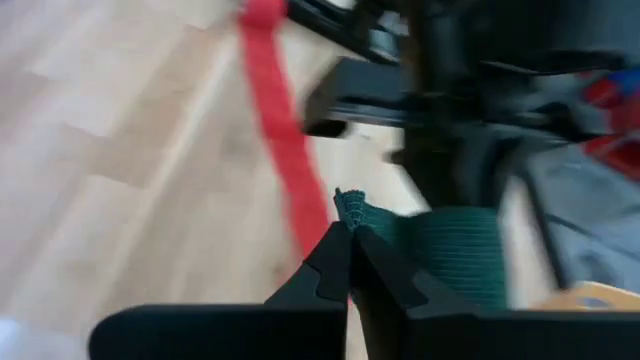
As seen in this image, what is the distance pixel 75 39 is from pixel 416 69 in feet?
1.069

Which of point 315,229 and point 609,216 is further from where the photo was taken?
point 609,216

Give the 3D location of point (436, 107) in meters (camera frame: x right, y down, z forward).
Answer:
(0.055, -0.036, 0.157)

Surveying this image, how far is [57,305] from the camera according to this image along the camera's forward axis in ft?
0.678

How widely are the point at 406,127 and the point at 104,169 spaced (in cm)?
23.9

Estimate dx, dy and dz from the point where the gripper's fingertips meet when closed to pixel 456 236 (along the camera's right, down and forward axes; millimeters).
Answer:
(50, 6, 36)

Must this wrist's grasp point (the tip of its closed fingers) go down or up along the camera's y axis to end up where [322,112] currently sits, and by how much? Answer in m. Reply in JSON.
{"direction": "up", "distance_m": 0.050}

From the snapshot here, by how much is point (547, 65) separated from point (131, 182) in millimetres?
292

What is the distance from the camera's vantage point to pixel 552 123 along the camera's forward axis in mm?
193

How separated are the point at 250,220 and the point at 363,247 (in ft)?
0.741

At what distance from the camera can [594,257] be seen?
86.65 inches

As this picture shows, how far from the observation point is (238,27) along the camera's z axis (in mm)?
423

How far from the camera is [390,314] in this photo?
6.7cm

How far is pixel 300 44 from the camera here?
46.9cm

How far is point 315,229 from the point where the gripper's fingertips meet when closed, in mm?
215

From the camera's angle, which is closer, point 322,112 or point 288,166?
point 322,112

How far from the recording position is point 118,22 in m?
0.339

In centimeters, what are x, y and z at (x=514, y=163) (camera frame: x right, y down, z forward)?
(10.0, -0.9, 16.7)

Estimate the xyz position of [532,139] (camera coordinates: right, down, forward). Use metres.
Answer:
(0.111, -0.022, 0.170)

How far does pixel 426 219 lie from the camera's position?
0.154 meters

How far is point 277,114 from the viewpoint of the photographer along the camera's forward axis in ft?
1.232

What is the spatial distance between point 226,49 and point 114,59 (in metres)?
0.125

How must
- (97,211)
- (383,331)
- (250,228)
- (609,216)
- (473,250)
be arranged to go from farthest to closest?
(609,216), (250,228), (97,211), (473,250), (383,331)

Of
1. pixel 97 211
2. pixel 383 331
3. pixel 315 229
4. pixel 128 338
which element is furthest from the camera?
pixel 315 229

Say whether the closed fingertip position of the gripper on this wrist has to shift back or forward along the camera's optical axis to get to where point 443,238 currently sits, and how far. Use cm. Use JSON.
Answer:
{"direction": "forward", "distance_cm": 3.7}

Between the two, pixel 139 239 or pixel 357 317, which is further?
pixel 357 317

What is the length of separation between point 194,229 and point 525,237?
0.476 m
